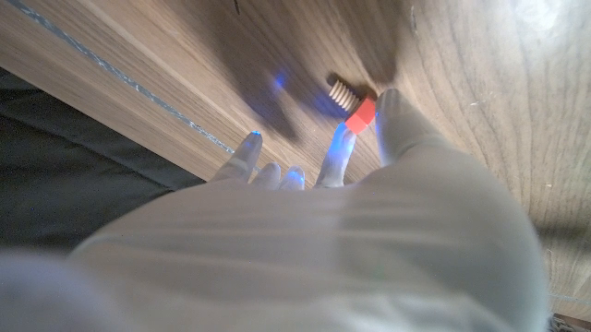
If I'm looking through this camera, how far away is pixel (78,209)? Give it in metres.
The estimated depth of pixel (78,209) from the camera is 0.374 m.
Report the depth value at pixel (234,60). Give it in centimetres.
Pixel (234,60) appears at a camera distance of 15.7 cm.
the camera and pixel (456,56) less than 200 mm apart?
yes
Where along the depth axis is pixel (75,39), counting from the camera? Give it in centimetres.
Along the camera's viewing axis, pixel (75,39) is 19.9 cm out.
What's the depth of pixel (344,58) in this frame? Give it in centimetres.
Pixel (344,58) appears at a camera distance of 12.7 cm.
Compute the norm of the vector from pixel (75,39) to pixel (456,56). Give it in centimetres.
The distance separating pixel (75,39) and pixel (456,56) is roughly 31.9 cm.
